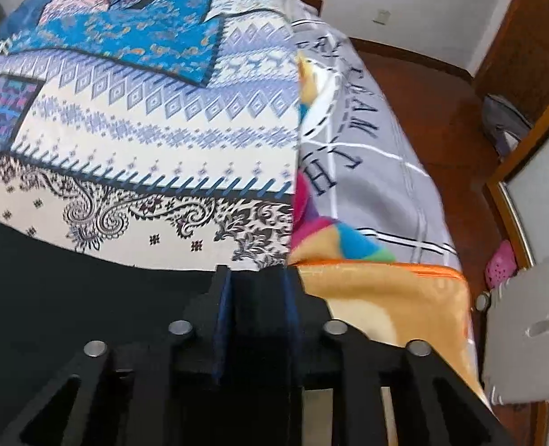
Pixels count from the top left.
What's the depth of point (247, 39) in this frame?

That's 231 mm.

How far does point (475, 164) lie from the point of view of this shot?

About 1051 mm.

Estimate the distance between the camera and point (253, 303).

Estimated at 111 mm.

